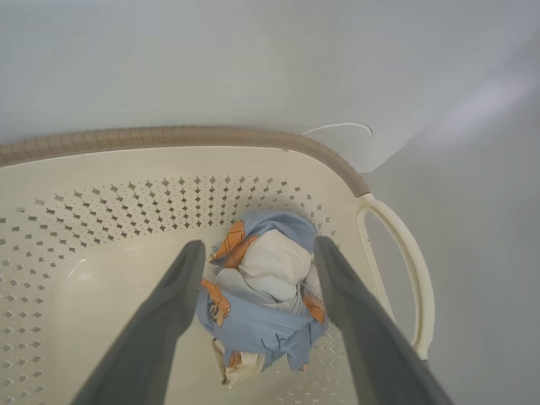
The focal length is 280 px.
Need to know if the handle at 428,320 is further from the camera than the point at 125,301. Write 1 for yes and 0 for no. Answer: 0
Of the point at 178,70 and the point at 449,318, which is a longer way from the camera? Answer: The point at 449,318.
Find out if the point at 247,139 is farther than 5 inches from the camera
Write 1 for yes and 0 for no. Answer: 1
